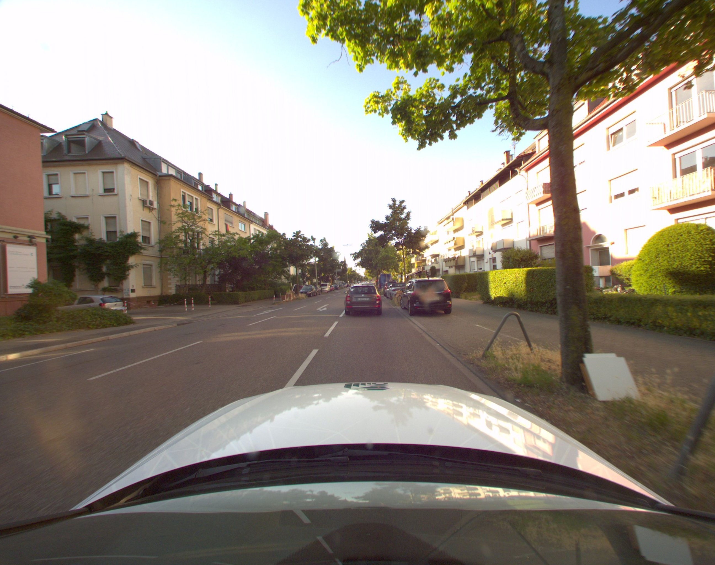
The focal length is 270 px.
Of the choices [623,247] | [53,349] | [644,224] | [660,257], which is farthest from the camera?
[623,247]

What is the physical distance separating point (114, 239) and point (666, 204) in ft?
115

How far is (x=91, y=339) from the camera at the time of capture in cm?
930

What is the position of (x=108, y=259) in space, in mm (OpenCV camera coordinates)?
(-20177, -1697, 21249)

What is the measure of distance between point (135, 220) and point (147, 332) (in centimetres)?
1677

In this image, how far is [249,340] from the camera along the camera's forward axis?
7354 millimetres

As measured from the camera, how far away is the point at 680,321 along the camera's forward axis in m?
6.03

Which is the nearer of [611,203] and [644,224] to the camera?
[644,224]

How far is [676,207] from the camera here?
1214 centimetres

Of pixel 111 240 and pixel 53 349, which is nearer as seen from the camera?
pixel 53 349

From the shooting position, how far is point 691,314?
5.67 metres

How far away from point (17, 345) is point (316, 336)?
954cm

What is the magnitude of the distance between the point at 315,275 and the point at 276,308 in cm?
2827

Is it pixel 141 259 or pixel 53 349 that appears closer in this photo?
pixel 53 349

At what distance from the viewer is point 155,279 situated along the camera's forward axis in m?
24.0

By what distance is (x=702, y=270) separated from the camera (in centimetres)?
965

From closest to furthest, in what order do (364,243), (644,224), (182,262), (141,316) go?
(644,224)
(141,316)
(182,262)
(364,243)

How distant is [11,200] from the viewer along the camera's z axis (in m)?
14.4

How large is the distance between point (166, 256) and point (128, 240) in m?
3.75

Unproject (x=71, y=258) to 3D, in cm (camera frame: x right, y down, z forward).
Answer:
(-2291, -172, 2105)

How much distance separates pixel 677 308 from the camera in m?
5.92

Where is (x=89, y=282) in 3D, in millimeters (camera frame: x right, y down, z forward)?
(-21888, 121, 21433)

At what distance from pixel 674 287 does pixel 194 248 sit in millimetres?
34482
